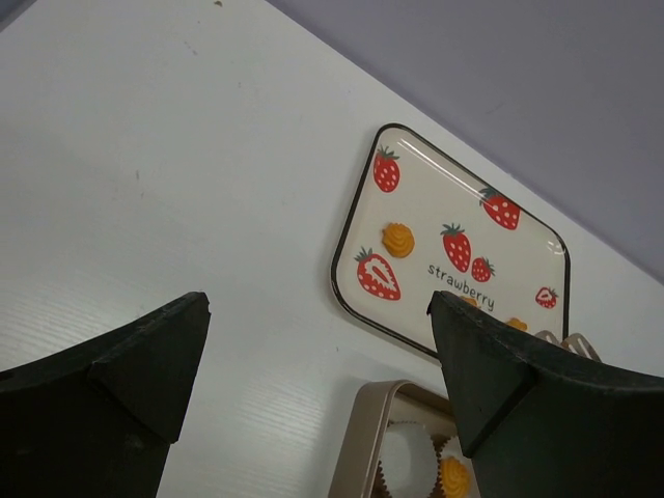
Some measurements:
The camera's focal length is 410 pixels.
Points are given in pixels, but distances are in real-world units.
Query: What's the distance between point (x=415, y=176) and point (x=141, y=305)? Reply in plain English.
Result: My estimate is 34.7 cm.
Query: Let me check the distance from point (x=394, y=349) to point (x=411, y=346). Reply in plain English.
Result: roughly 1.9 cm
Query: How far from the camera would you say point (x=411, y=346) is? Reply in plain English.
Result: The camera is 41.6 cm from point (x=411, y=346).
